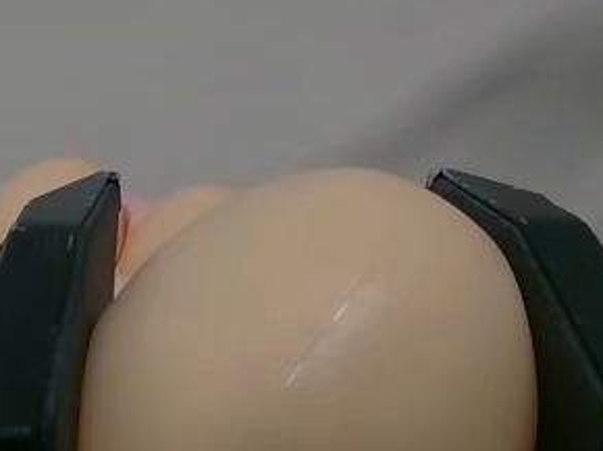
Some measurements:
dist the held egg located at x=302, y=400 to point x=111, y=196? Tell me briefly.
~3.9 centimetres
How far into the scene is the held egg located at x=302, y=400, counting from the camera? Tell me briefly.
That's 6.5 centimetres.
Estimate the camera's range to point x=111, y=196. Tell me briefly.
It's roughly 9.2 centimetres from the lens.
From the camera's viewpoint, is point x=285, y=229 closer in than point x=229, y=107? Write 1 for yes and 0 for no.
1
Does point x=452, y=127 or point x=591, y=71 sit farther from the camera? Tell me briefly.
Point x=591, y=71 is more distant.
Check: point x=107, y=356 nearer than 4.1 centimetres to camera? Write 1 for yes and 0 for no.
0
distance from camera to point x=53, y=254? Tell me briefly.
Estimated at 7.5 centimetres.
